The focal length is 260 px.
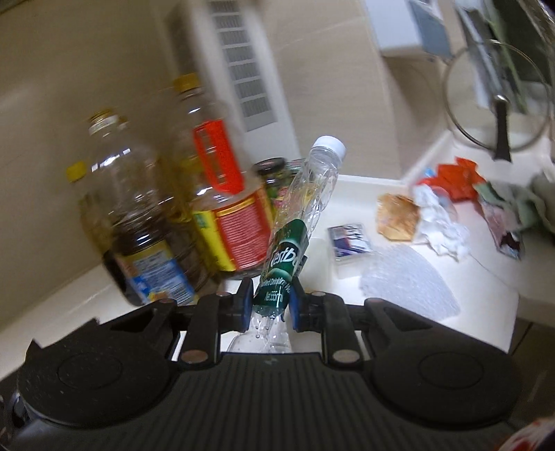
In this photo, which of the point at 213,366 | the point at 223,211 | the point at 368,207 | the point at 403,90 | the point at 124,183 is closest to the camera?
the point at 213,366

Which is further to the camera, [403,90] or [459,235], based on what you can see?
[403,90]

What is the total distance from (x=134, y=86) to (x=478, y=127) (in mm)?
903

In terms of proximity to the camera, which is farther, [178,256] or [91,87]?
[91,87]

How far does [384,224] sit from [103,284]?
1.757 ft

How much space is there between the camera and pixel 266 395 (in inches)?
1.84

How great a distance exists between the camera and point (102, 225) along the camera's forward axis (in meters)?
0.264

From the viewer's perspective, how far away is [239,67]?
1.369 feet

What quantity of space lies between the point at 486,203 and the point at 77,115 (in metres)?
0.738

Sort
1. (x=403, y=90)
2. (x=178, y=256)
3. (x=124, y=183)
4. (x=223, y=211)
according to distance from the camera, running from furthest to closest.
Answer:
(x=403, y=90) → (x=223, y=211) → (x=178, y=256) → (x=124, y=183)

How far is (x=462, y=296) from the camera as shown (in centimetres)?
21.9

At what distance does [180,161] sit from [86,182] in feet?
0.505

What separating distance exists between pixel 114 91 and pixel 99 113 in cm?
24.3

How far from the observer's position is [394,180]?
39.4cm

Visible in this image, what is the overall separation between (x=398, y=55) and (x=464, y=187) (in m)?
0.238

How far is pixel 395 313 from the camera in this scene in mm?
81

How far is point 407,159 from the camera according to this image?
39.2 cm

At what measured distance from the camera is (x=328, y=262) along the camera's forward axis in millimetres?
351

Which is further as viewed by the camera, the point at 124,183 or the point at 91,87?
the point at 91,87

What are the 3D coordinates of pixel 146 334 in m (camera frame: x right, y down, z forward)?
(-0.039, 0.036, 0.068)

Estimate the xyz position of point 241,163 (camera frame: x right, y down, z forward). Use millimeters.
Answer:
(-38, -73, 335)

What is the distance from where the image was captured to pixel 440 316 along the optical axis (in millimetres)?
211

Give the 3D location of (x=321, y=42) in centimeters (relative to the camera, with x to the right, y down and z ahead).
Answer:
(8.6, -29.9, 35.6)
